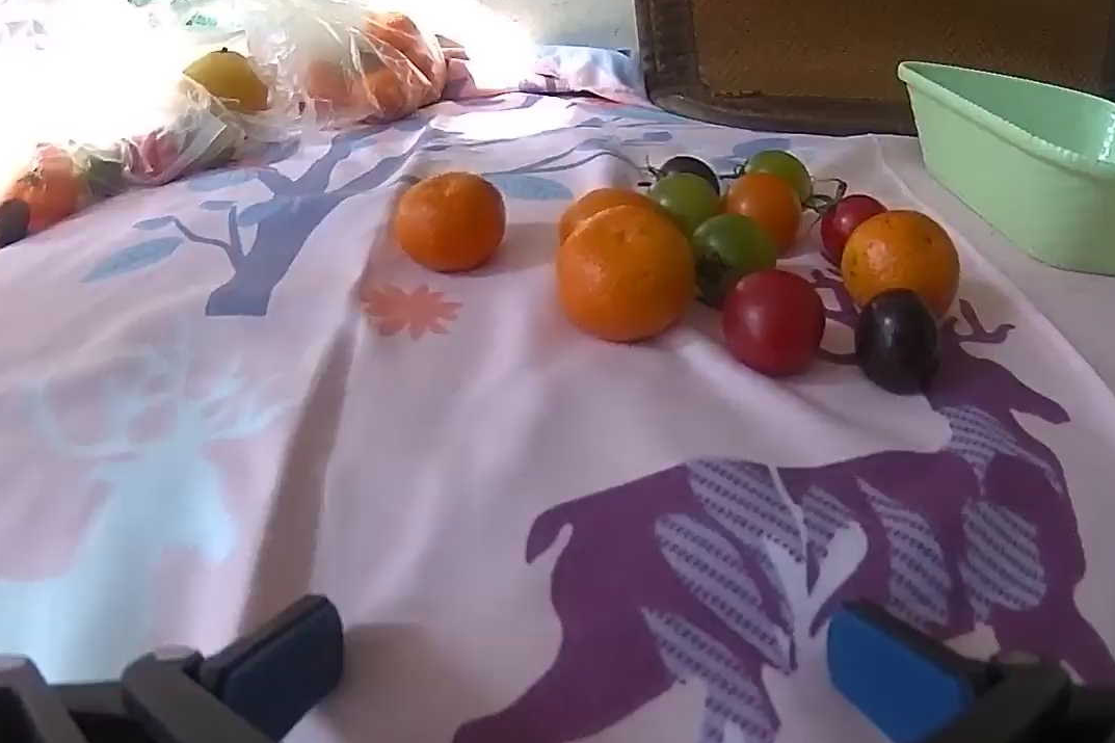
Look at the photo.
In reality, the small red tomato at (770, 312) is 3.0 cm wide.
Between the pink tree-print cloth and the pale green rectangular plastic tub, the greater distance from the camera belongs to the pale green rectangular plastic tub.
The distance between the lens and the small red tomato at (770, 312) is 20.9 cm.
